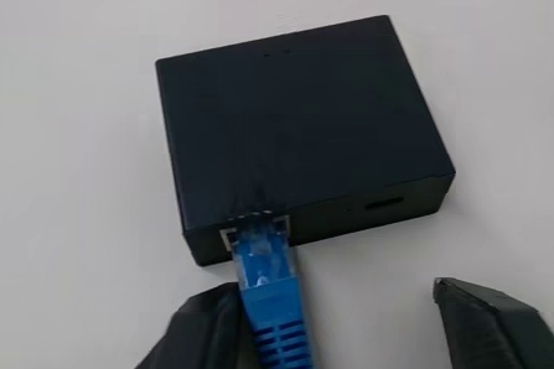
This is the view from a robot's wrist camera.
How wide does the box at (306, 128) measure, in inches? Something like 2.1 in.
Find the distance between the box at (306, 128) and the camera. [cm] That's 10.0 cm.
